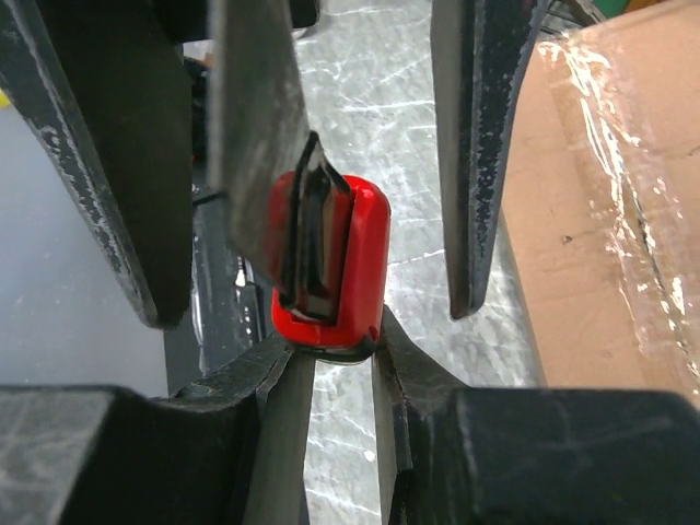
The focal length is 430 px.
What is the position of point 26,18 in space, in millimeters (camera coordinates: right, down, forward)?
(-48, -35, 61)

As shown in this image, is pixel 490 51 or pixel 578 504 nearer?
pixel 578 504

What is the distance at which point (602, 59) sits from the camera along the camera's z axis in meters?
0.305

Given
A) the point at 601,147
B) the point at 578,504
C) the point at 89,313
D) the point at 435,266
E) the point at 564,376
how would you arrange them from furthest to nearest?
1. the point at 89,313
2. the point at 435,266
3. the point at 601,147
4. the point at 564,376
5. the point at 578,504

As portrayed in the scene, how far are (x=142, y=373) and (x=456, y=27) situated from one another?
550mm

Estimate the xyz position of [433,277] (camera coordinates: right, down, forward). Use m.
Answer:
(0.073, 0.016, 0.419)

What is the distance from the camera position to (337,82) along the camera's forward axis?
51.1cm

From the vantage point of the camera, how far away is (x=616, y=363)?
262 millimetres

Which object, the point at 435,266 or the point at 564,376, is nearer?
the point at 564,376

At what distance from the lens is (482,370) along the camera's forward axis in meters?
0.384

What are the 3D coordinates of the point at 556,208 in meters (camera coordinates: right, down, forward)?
(0.136, -0.036, 0.295)

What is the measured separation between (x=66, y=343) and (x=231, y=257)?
273mm

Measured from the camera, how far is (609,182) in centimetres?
28.7

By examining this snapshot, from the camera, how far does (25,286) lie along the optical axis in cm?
62.4

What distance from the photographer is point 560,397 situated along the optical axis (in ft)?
0.114

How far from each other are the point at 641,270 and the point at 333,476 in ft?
1.045

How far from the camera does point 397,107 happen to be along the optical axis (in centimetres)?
47.4

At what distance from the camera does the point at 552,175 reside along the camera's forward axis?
0.985ft

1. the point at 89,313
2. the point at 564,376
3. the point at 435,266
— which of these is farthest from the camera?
the point at 89,313

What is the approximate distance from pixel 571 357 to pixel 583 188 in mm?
114

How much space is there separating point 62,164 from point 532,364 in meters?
0.377

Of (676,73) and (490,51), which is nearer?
(490,51)

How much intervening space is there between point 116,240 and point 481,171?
0.066 m
